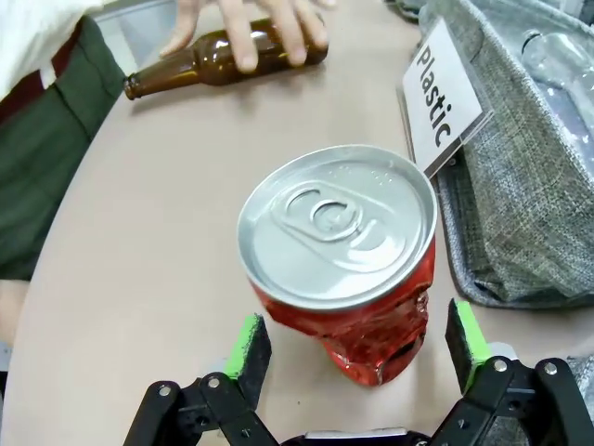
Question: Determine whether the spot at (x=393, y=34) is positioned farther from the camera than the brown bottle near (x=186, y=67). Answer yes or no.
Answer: yes

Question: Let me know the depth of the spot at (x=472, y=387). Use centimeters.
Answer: 8.1 cm

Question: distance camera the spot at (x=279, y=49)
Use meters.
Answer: 0.276 m

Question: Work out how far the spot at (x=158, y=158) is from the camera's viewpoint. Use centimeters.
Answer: 26.0 cm

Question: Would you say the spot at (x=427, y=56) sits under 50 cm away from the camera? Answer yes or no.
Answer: yes

